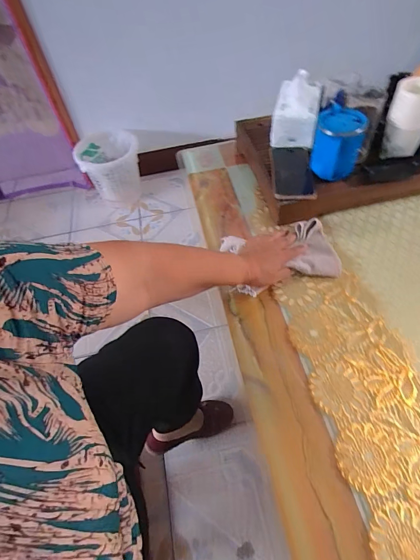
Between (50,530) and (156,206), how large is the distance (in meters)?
1.293

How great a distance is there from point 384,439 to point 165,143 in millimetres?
1314

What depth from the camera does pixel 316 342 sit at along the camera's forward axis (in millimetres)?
503

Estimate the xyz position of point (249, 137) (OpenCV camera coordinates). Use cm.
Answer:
(9.6, -34.8, 78.3)

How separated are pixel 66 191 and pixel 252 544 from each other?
59.05 inches

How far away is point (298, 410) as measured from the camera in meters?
0.446

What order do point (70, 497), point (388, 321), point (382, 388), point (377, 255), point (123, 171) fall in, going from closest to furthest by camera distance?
1. point (70, 497)
2. point (382, 388)
3. point (388, 321)
4. point (377, 255)
5. point (123, 171)

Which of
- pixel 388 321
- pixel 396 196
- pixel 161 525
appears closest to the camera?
pixel 388 321

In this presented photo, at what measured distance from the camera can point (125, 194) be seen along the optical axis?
1394mm

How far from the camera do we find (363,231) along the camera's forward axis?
62.8 cm

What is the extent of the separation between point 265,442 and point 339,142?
50.4cm

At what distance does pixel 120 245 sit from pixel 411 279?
49.4 cm

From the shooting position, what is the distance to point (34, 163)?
145.7 centimetres

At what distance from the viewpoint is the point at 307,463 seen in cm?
40.6

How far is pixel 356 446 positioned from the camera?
41.0 cm

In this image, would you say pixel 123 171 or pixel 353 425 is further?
pixel 123 171

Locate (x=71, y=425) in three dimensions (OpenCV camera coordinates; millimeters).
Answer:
(-126, 133, 293)

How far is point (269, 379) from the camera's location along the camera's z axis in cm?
48.1

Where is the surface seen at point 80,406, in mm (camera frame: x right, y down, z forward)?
(-124, 121, 308)

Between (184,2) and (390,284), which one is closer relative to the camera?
(390,284)

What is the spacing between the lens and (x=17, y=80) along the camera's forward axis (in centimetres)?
115.7

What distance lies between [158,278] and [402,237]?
19.46 inches

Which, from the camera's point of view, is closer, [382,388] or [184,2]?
[382,388]
